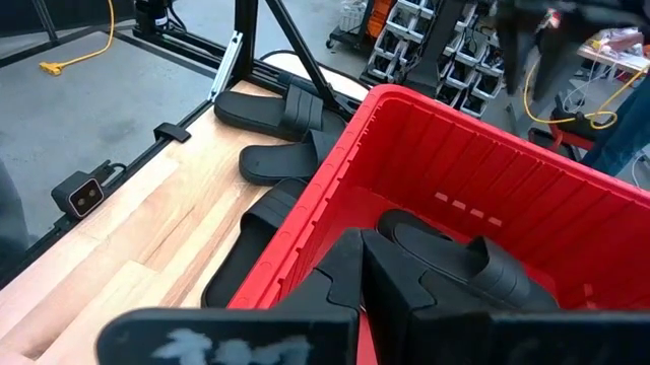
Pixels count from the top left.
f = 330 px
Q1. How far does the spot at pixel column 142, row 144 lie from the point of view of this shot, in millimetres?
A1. 1647 millimetres

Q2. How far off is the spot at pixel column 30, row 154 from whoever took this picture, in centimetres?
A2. 146.6 centimetres

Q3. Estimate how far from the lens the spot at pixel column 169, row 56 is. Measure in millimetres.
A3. 2174 millimetres

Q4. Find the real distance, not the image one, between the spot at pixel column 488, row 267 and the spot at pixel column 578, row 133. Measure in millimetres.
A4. 2265 millimetres

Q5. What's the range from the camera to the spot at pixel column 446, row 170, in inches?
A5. 20.3 inches

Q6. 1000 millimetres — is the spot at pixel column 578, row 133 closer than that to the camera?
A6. no

